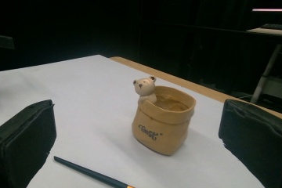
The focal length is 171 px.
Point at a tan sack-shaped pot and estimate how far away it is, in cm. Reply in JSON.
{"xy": [163, 120], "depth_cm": 21.8}
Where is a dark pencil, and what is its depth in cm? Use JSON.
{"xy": [90, 173], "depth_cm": 21.0}
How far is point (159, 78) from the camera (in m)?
0.51
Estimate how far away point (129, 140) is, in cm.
27.3
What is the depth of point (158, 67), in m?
1.69
